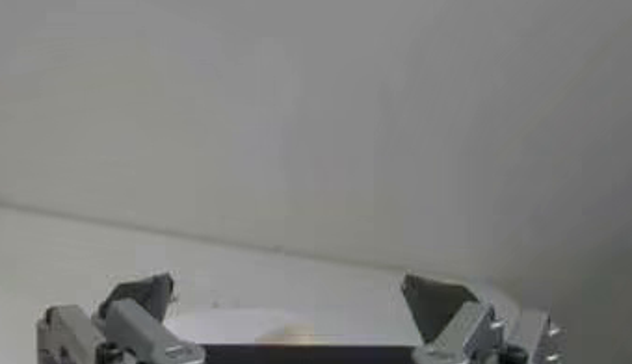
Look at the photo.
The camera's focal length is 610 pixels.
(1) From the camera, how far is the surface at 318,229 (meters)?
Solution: 0.676m
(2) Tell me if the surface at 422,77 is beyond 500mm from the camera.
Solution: yes
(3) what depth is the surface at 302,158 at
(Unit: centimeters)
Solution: 65.5cm
